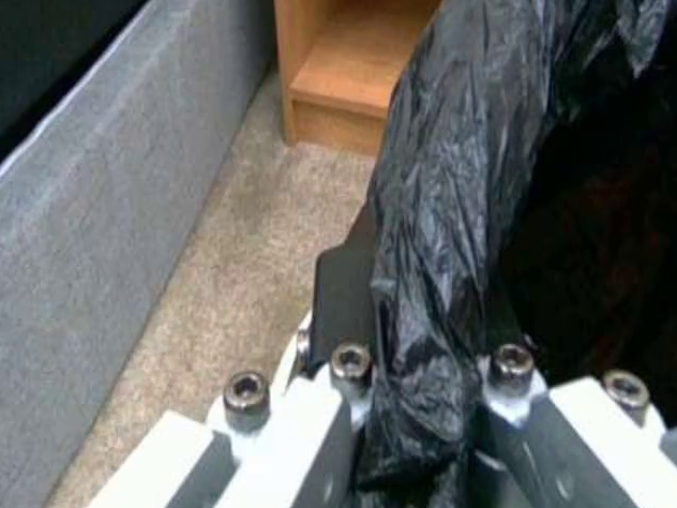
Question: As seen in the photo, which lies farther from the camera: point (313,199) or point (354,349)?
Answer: Point (313,199).

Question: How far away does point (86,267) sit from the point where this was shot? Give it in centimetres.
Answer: 43.5 cm.

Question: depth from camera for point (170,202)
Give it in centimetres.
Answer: 55.3 cm.

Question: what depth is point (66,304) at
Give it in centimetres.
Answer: 42.0 cm.

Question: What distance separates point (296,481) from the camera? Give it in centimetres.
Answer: 7.6 cm.

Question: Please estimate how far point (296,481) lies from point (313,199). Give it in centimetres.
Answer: 58.1 cm.

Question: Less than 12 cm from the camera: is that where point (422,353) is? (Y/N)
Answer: Y.

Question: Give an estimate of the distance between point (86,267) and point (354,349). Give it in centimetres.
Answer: 39.5 cm.

